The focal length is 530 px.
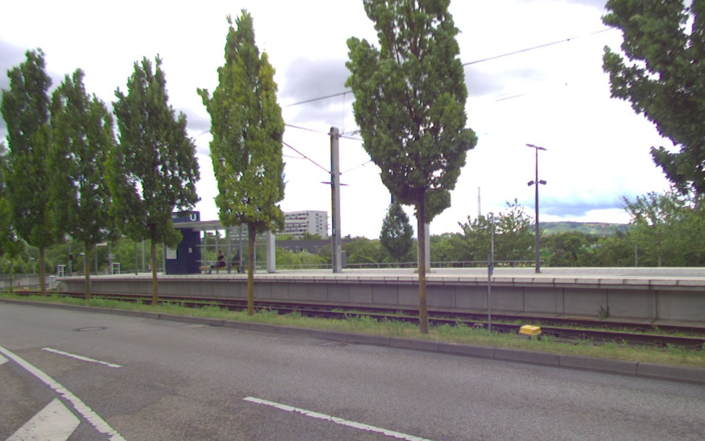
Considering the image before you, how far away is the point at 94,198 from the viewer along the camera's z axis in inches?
857

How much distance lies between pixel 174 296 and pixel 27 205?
7.92 meters

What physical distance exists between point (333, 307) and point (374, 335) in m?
9.17

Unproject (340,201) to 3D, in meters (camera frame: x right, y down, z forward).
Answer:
(-0.52, -0.81, 23.78)

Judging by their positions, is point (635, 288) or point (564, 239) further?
point (564, 239)

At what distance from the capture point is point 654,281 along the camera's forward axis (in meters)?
11.8

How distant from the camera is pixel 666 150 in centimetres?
787

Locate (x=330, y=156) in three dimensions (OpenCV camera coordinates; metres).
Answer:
(-0.94, -2.75, 23.87)

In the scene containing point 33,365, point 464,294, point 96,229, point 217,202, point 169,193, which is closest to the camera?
point 33,365

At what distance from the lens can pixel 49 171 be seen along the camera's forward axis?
21.5m

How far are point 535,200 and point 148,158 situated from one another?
41.6 feet

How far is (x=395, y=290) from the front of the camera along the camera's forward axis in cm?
1825

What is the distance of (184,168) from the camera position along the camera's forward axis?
18.5m

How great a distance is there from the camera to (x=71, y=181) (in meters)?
21.5

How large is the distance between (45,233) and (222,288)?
8.28 metres

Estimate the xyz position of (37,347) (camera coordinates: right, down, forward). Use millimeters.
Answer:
(-5654, 2254, 9931)

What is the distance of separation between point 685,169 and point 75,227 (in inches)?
827

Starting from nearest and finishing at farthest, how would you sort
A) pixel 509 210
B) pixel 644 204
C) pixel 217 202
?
pixel 217 202, pixel 644 204, pixel 509 210

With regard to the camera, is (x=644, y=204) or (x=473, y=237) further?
(x=473, y=237)

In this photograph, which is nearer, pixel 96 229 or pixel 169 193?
pixel 169 193

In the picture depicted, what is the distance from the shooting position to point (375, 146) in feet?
34.1

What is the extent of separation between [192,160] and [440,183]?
11242mm

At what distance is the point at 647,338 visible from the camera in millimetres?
9954
